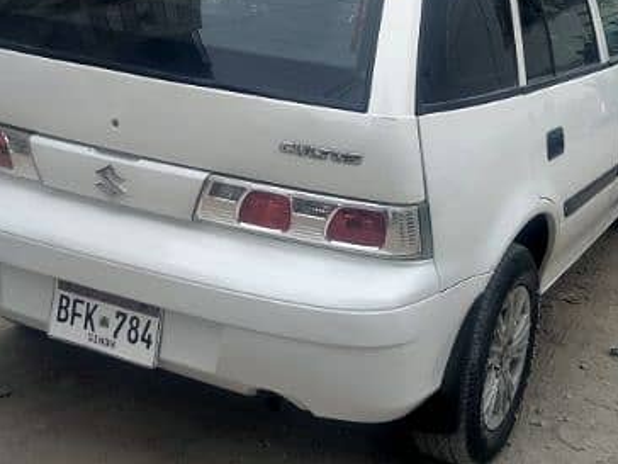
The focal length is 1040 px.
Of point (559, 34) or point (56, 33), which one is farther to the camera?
point (559, 34)

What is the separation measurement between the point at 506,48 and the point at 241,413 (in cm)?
146

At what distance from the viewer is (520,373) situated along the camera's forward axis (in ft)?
11.0

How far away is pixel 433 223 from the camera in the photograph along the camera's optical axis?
104 inches

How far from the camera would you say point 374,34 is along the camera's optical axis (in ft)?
8.68

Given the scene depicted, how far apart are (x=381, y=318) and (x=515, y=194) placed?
705mm

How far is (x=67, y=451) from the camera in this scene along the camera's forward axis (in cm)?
320

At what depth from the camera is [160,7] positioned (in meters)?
2.92

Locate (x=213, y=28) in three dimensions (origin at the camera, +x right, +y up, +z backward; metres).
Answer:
(-0.26, 0.56, -2.81)

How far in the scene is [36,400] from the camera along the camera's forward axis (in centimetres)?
346

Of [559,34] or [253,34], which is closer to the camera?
[253,34]

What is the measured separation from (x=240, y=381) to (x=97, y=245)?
20.6 inches

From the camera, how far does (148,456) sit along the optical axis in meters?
3.20

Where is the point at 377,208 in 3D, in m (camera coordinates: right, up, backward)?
(0.17, 0.06, -2.56)

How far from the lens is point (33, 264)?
2.91 meters

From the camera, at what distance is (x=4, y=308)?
121 inches

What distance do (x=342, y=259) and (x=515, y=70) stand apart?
0.95 meters

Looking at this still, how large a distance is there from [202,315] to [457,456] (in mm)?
936

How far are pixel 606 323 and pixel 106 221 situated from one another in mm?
2406

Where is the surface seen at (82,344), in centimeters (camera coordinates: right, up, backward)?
(-62, -30, -290)
